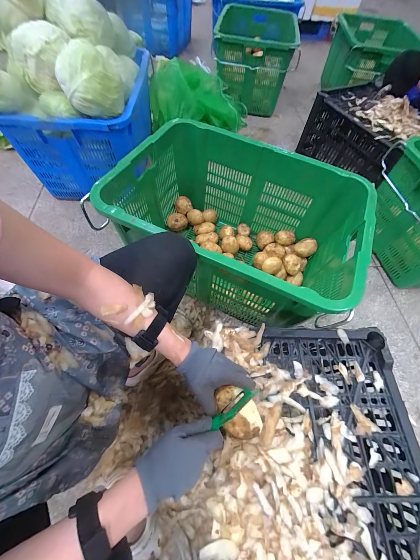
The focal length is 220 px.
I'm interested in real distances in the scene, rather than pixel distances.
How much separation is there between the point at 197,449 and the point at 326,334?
1.107ft

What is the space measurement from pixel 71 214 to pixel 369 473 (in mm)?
1277

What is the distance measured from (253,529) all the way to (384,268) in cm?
101.9

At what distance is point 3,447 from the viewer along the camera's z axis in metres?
0.278

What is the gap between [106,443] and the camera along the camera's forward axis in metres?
0.464

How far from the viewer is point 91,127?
0.750m

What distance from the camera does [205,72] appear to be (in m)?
1.358

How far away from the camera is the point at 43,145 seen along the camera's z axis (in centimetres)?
78.2

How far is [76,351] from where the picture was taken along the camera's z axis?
0.388 metres

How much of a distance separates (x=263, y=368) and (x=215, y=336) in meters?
0.116

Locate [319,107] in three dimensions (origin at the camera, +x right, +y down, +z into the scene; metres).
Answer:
(0.594, -0.941, 1.200)

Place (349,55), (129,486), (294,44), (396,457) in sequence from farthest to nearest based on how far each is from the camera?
(349,55) → (294,44) → (396,457) → (129,486)

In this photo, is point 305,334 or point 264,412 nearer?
point 264,412

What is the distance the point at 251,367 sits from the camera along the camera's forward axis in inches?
17.33

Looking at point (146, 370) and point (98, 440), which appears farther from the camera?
point (146, 370)

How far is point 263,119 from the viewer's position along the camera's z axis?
64.73 inches

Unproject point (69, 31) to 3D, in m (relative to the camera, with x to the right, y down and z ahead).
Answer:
(-0.479, -0.846, 0.750)

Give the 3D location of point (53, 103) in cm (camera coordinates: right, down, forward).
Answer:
(-51.1, -57.4, 71.8)

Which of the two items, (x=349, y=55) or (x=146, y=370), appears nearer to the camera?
(x=146, y=370)

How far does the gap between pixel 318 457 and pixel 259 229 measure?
0.796 metres

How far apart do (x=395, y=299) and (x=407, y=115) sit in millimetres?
907

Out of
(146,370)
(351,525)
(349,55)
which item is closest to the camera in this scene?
(351,525)

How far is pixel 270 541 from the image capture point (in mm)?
325
